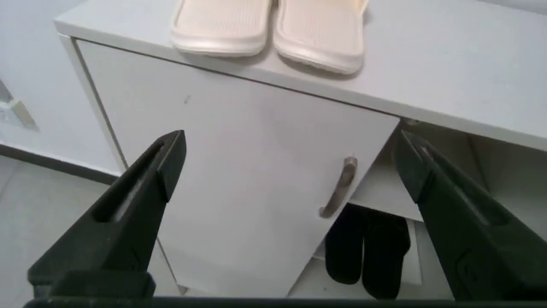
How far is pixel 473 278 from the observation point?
0.08 m

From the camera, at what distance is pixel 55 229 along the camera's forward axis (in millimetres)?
815

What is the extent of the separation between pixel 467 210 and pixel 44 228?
105.3cm

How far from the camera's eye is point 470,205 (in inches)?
3.21

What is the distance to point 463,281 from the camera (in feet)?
0.27

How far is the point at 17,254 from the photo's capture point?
30.09 inches

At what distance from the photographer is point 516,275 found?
0.205 ft

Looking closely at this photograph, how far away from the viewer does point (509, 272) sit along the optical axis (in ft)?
0.21

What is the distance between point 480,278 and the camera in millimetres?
73

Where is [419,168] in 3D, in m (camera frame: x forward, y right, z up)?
(0.105, 0.056, -0.005)

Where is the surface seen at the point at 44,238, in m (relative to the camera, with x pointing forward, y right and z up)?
(0.799, -0.660, -0.245)

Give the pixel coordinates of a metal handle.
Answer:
(342, 188)
